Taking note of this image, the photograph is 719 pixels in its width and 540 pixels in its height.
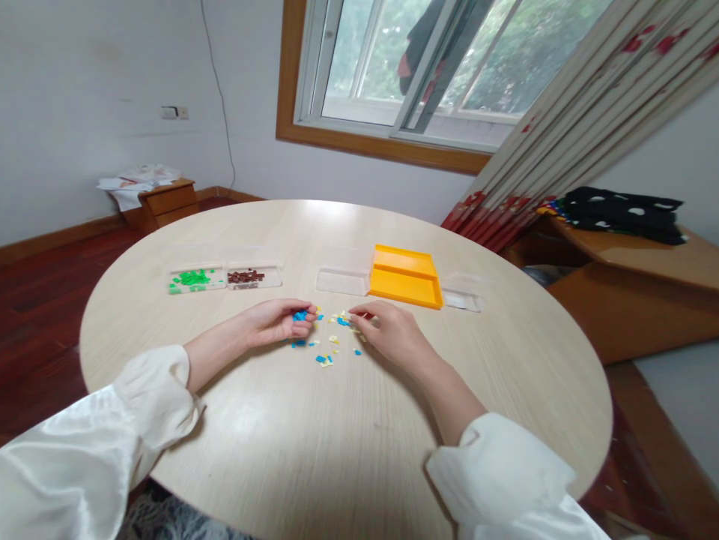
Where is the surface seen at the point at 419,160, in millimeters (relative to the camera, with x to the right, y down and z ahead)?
(355, -941, 1730)

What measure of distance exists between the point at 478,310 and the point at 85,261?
1.949 meters

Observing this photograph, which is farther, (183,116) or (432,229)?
(183,116)

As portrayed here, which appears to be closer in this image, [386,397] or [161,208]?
[386,397]

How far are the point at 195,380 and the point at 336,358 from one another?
0.174 m

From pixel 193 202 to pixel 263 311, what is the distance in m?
1.834

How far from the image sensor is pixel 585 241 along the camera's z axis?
130.0 centimetres

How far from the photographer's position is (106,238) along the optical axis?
123.5cm

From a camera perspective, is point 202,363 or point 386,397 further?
point 386,397

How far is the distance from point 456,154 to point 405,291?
4.995 feet

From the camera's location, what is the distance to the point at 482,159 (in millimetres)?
1628

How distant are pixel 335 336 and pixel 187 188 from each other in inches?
69.49

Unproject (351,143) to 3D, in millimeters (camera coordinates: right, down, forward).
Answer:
(-67, -1105, 1637)

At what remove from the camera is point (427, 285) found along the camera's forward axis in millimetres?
511

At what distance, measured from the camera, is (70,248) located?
3.469 ft

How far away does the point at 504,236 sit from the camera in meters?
1.866

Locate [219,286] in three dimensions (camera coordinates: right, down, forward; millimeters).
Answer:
(-235, 37, 359)

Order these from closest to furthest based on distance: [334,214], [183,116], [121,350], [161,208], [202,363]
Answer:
[202,363], [121,350], [334,214], [161,208], [183,116]

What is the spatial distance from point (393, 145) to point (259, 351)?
5.805ft

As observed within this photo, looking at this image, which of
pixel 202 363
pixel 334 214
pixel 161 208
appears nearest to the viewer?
pixel 202 363

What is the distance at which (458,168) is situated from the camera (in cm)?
172.9

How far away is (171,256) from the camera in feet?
1.250

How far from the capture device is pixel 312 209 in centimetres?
69.6
